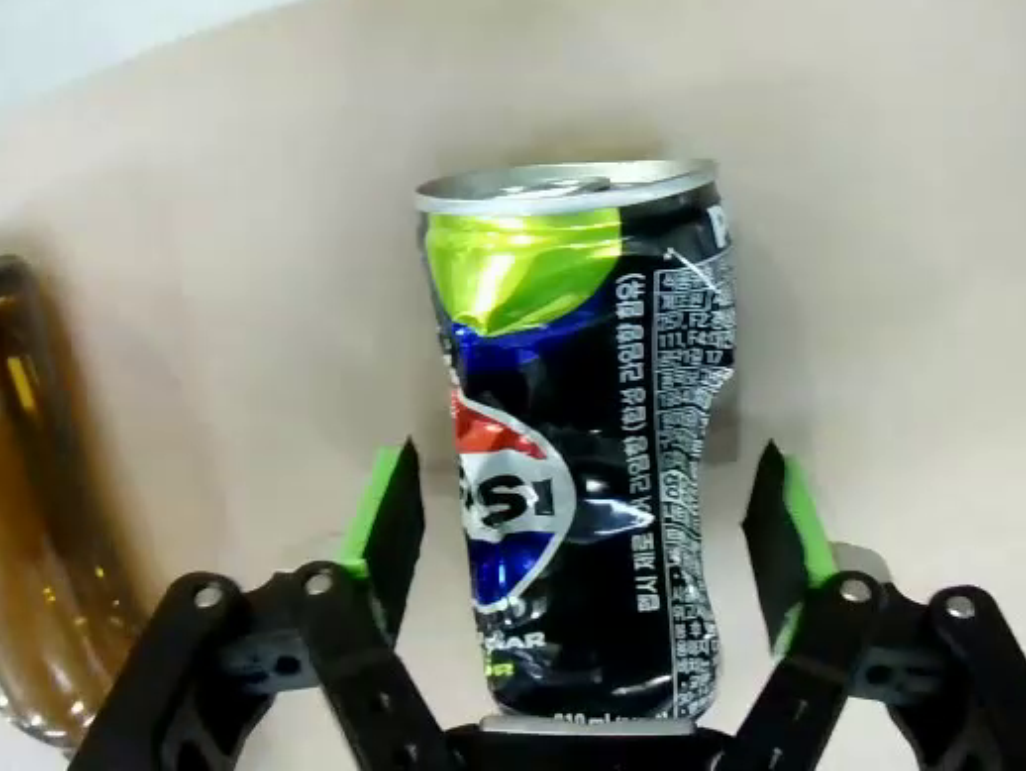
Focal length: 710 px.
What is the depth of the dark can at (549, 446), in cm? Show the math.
Actual span ≈ 4.0 cm
Endpoints: (458, 453), (705, 436)
Span in the image = √((705 - 458)² + (453 - 436)²) = 248 px
Distance = focal length · actual span / span in the image = 710 · 4.0 / 248 = 11.5 cm
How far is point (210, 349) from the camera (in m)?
0.146
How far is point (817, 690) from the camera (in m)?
0.079
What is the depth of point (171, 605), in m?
0.092
